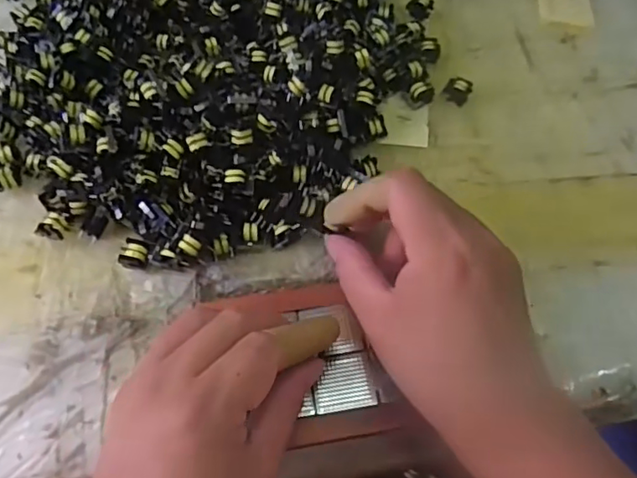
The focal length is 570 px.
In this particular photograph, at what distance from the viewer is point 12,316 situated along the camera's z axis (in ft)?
0.89

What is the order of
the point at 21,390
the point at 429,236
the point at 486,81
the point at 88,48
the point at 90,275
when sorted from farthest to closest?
the point at 486,81 > the point at 88,48 > the point at 90,275 > the point at 21,390 > the point at 429,236

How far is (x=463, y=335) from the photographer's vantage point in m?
0.22

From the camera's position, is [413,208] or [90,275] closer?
[413,208]

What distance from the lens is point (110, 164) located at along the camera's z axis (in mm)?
285

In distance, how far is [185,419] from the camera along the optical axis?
0.616 feet

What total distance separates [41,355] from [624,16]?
43.8 cm

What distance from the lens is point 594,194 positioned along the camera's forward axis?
0.32 m

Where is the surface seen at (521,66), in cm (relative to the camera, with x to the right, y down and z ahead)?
(13.5, -11.4, 37.5)

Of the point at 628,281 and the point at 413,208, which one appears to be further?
the point at 628,281

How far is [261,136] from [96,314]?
0.392 feet

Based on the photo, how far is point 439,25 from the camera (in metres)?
0.39

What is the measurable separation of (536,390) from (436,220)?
0.261 ft

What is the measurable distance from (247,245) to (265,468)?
0.364 ft

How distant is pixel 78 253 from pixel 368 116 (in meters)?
0.17

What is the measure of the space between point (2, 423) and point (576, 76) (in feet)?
1.26

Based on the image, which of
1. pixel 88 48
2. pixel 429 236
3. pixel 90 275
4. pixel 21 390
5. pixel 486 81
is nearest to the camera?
pixel 429 236

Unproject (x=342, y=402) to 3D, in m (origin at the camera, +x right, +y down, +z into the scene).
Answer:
(0.011, 0.075, 0.258)

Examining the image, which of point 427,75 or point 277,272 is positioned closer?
point 277,272

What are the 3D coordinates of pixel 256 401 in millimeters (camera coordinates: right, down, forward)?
(-23, 59, 208)

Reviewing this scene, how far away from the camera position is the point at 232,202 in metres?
0.28

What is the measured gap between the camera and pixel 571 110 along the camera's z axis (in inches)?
14.20

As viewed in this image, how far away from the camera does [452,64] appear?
36.7 centimetres
